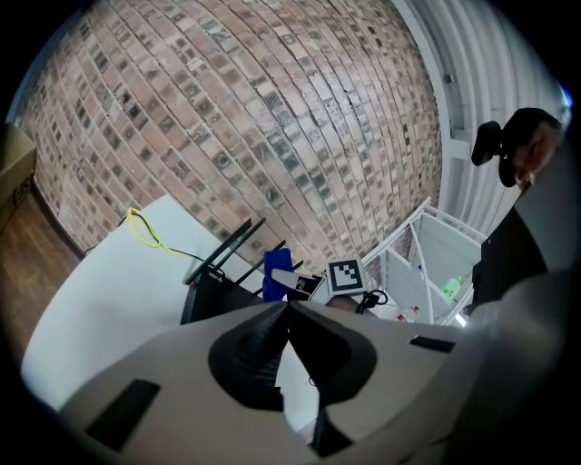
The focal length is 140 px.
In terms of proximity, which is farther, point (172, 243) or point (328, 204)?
point (328, 204)

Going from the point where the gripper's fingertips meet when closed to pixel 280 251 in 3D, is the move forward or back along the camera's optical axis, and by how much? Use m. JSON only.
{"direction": "forward", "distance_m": 0.213}

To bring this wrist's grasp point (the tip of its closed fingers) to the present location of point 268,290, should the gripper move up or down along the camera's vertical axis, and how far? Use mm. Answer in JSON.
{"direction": "down", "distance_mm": 72}

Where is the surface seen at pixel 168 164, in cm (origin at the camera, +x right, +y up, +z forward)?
(-39.5, 21.4, 33.2)

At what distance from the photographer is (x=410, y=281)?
28.84 inches

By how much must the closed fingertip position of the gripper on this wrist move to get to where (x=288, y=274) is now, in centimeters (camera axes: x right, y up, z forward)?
(-1.1, -3.6, 15.9)

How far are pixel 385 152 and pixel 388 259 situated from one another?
753mm

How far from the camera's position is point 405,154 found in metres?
0.593

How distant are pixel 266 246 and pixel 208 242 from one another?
245mm

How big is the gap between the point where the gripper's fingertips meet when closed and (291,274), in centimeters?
15.8

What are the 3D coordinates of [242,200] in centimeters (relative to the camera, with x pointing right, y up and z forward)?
(-17.0, 11.0, 47.3)

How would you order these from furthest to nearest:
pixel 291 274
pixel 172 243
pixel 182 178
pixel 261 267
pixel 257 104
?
pixel 261 267 > pixel 182 178 > pixel 257 104 > pixel 172 243 > pixel 291 274

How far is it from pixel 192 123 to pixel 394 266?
1.368m

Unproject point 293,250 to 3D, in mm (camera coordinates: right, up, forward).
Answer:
(18, -95, 660)

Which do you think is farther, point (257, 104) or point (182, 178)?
point (182, 178)

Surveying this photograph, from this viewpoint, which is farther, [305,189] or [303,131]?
[305,189]

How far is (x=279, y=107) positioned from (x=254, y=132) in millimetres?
117

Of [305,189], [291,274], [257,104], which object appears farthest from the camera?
[305,189]

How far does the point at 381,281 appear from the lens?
1.249m

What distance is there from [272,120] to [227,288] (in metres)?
0.522

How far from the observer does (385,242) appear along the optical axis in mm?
817

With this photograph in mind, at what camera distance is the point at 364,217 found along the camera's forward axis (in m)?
0.710

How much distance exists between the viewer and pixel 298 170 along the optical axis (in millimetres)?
482

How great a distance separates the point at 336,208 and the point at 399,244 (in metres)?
0.902

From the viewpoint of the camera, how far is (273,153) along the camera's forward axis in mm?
429

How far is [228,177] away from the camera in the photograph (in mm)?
420

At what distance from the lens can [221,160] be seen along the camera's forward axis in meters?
0.387
